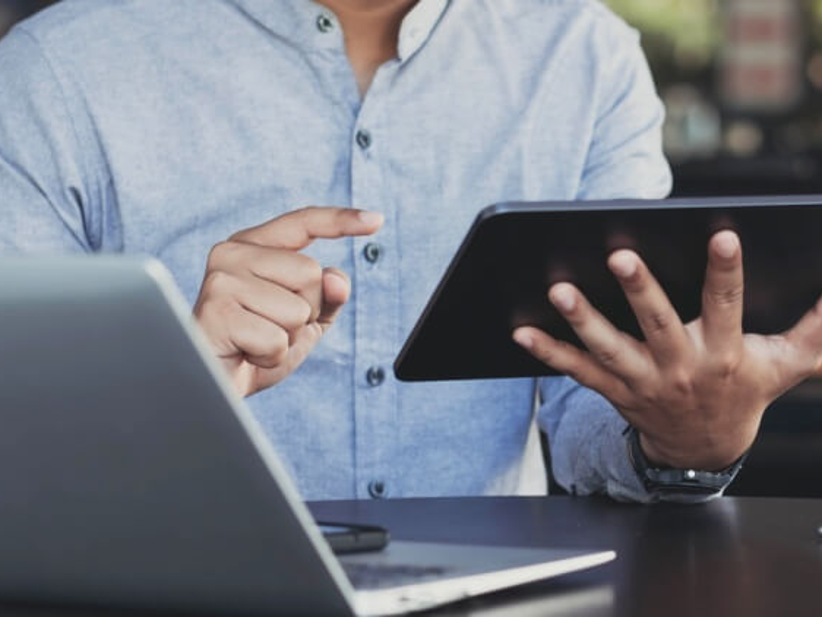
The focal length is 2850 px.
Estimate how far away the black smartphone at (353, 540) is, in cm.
148.2
